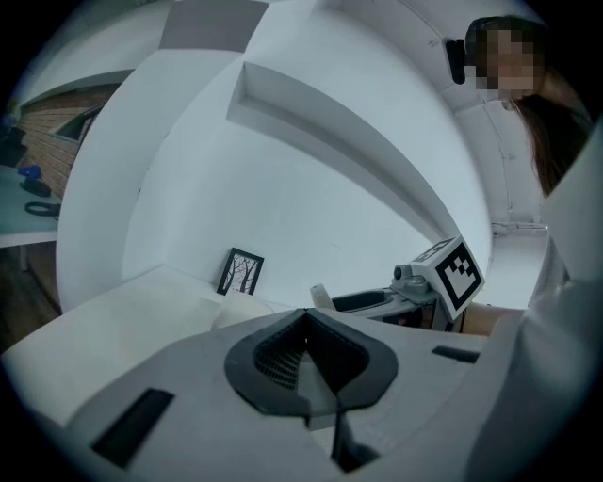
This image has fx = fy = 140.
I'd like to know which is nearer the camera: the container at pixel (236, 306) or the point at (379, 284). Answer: The container at pixel (236, 306) is in front.
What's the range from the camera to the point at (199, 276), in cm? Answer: Roughly 41.0 centimetres.
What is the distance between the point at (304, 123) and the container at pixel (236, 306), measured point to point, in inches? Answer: The distance is about 26.5 inches.
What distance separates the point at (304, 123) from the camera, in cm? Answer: The camera is 49.1 centimetres from the point at (304, 123).
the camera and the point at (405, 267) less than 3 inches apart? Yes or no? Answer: no
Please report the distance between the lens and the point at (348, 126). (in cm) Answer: It's about 45.3 centimetres away.
